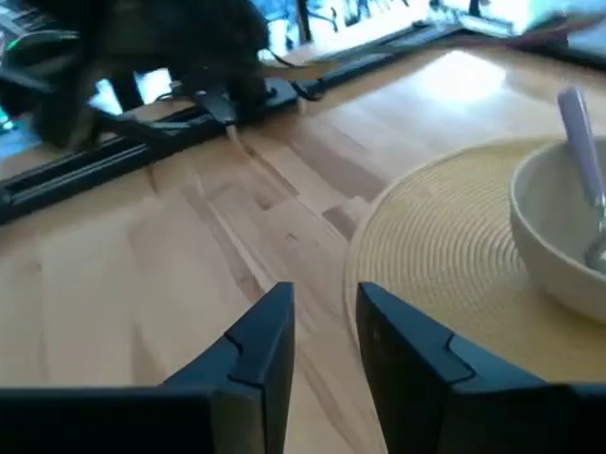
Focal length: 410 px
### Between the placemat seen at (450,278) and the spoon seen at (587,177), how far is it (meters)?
0.119

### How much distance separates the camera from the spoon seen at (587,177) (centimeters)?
29.5

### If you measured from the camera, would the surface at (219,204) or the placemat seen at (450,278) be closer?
placemat seen at (450,278)

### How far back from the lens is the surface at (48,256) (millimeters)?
415

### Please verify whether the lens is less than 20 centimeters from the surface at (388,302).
Yes.

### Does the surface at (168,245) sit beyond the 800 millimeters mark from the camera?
No.

